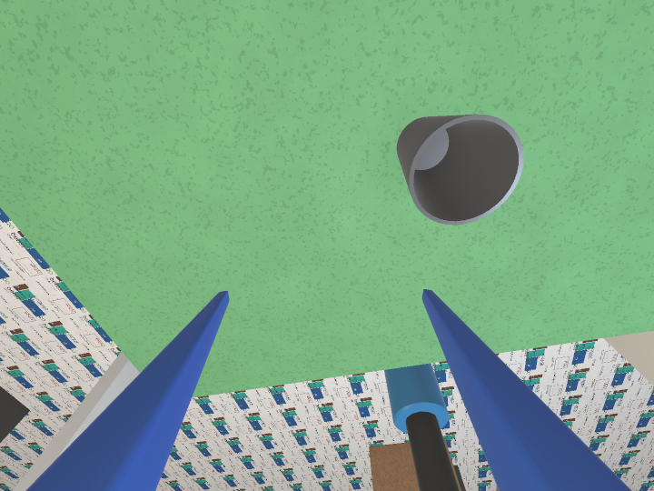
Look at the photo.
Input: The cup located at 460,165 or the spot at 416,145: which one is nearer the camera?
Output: spot at 416,145
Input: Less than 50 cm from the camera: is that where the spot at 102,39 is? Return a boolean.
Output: true
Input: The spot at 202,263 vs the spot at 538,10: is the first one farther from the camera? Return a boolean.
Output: true
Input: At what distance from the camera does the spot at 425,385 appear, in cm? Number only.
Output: 47.9
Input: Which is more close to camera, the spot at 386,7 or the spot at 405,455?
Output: spot at 386,7
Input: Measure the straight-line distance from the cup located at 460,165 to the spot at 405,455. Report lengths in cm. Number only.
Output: 231.3
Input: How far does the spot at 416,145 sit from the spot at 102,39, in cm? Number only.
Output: 27.7
